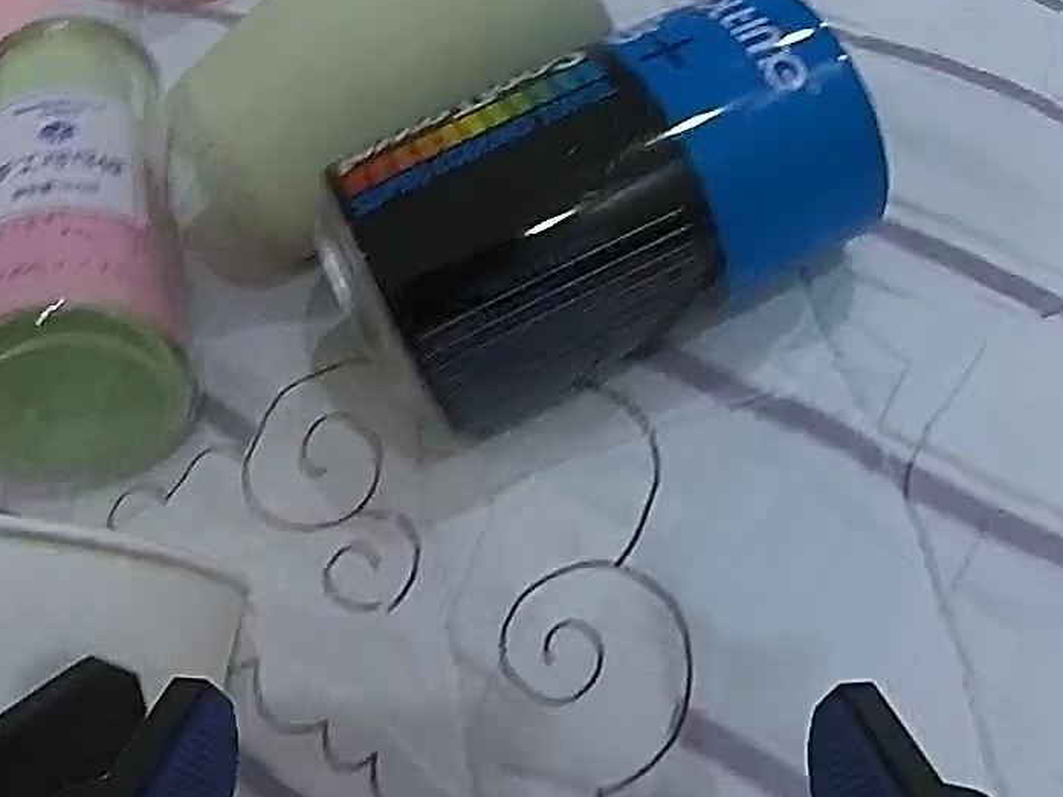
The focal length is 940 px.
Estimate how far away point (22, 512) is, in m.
0.23
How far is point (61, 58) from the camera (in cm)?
23.7
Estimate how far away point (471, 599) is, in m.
0.19
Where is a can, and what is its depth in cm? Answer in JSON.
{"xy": [513, 245], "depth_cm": 16.9}
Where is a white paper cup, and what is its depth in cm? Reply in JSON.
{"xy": [12, 603], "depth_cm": 14.2}
